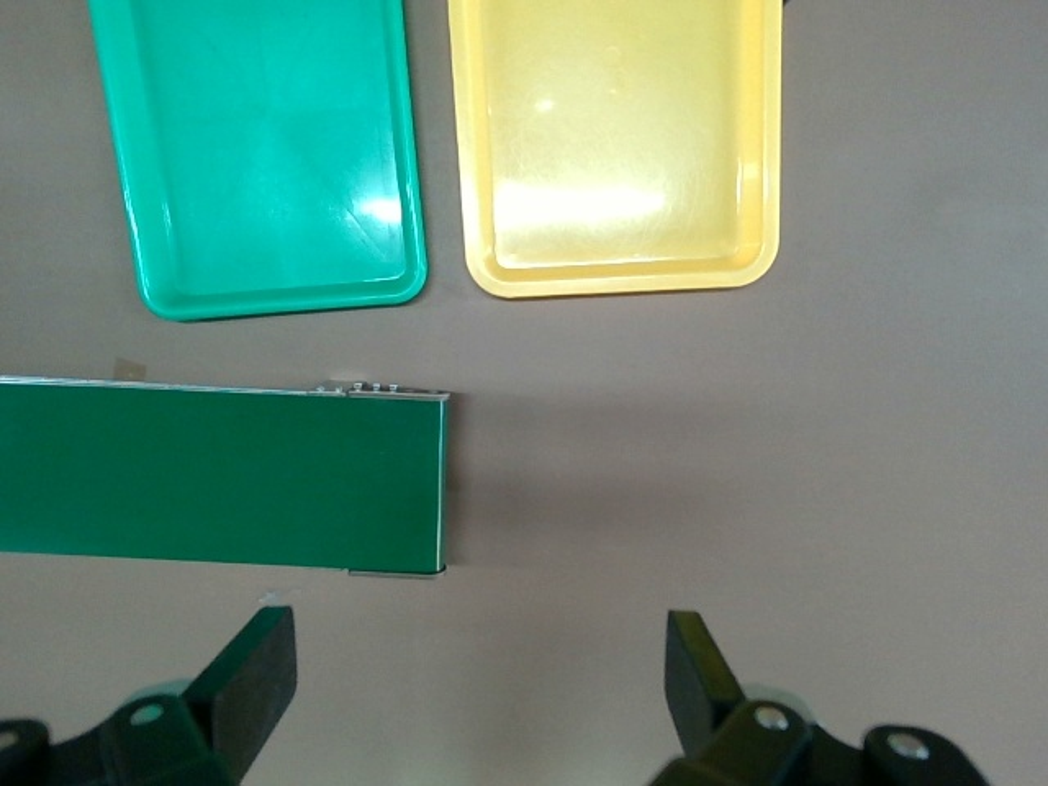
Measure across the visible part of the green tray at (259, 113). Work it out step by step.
Actual size: about 25.1 cm
Edge pixels: (119, 163), (414, 135)
Apparent size = sqrt((414 - 119)^2 + (163 - 135)^2) = 296 px
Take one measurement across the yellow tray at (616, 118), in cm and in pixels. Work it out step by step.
Actual size: about 26.3 cm
Edge pixels: (460, 149), (778, 149)
Apparent size = 778 - 460 = 318 px
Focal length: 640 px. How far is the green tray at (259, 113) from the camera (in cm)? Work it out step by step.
Depth = focal length * actual size / apparent size = 640 * 25.1 / 296 = 54.3 cm
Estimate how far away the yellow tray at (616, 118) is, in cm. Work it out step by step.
Depth = focal length * actual size / apparent size = 640 * 26.3 / 318 = 52.9 cm
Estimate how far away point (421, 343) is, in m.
0.57
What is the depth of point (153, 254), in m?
0.55
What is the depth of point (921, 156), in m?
0.54
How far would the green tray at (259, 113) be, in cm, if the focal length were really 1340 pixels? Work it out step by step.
Depth = focal length * actual size / apparent size = 1340 * 25.1 / 296 = 113.6 cm
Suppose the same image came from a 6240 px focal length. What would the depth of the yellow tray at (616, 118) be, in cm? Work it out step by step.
Depth = focal length * actual size / apparent size = 6240 * 26.3 / 318 = 516.1 cm
